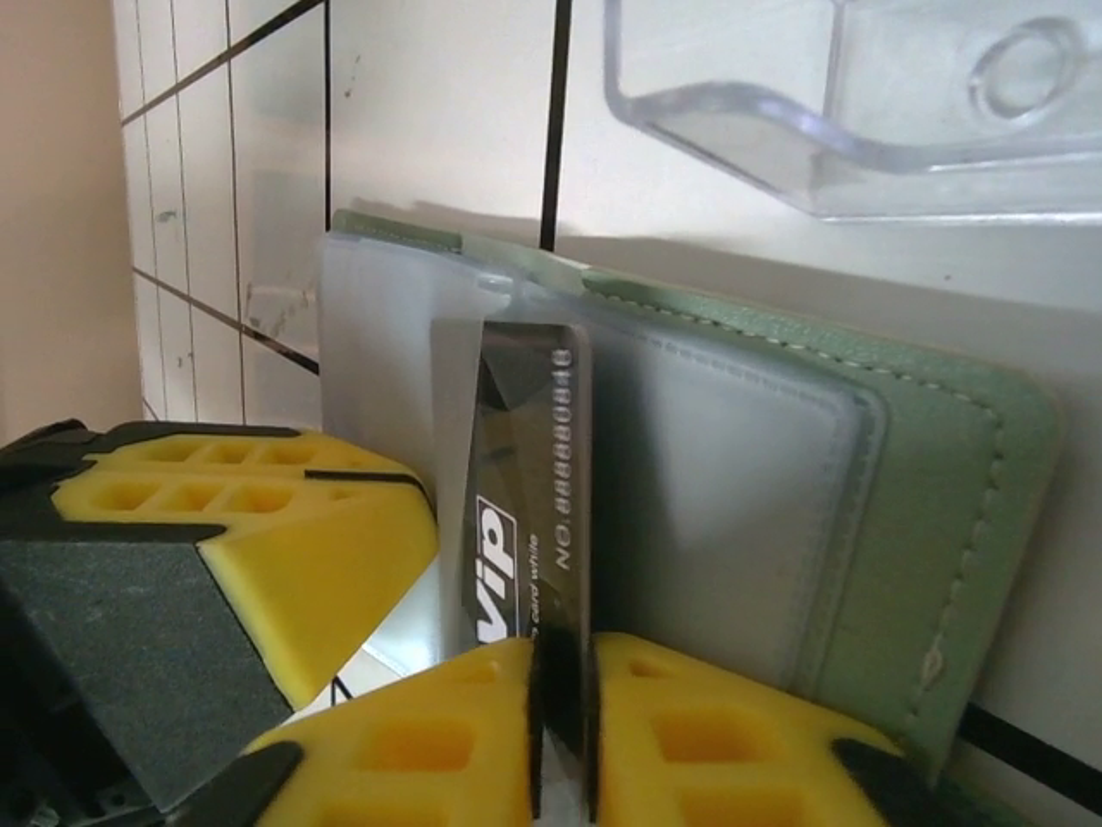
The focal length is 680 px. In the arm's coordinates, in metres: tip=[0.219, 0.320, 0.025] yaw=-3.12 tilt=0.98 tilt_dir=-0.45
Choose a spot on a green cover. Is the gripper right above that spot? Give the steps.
Green cover: at (973, 429)
Spot straight below the gripper: (565, 672)
Offset right in the image ≈ 0.047 m
Offset up in the image ≈ 0.036 m
Image right, in the arm's axes = (cos(yaw), sin(yaw)) = (cos(-3.12), sin(-3.12)) = (-1.000, -0.022)
Image up, in the arm's axes = (-sin(yaw), cos(yaw)) = (0.022, -1.000)
Move = offset right × image right + offset up × image up = 0.047 × (-1.000, -0.022) + 0.036 × (0.022, -1.000) = (-0.046, -0.037) m
New position = tip + move = (0.219, 0.320) + (-0.046, -0.037) = (0.173, 0.283) m
Length of the move = √((-0.046)² + (-0.037)²) = 0.059 m
Lined up (within 0.02 m)? 0.059 ≥ 0.02, so no
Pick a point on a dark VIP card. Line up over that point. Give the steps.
Dark VIP card: at (526, 521)
Spot straight below the gripper: (565, 672)
Offset right in the image ≈ -0.005 m
Offset up in the image ≈ 0.021 m
Image right, in the arm's axes = (cos(yaw), sin(yaw)) = (cos(-3.12), sin(-3.12)) = (-1.000, -0.022)
Image up, in the arm's axes = (-sin(yaw), cos(yaw)) = (0.022, -1.000)
Move = offset right × image right + offset up × image up = -0.005 × (-1.000, -0.022) + 0.021 × (0.022, -1.000) = (0.005, -0.021) m
New position = tip + move = (0.219, 0.320) + (0.005, -0.021) = (0.224, 0.299) m
Length of the move = √(0.005² + (-0.021)²) = 0.022 m
Lined up before moving (within 0.02 m)? 0.022 ≥ 0.02, so no
